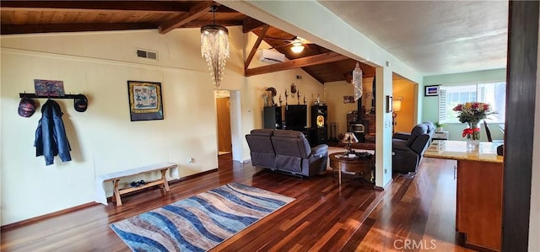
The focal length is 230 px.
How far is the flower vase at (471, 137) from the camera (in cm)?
294.7
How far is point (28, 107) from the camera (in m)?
3.070
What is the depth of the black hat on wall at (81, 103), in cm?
352.9
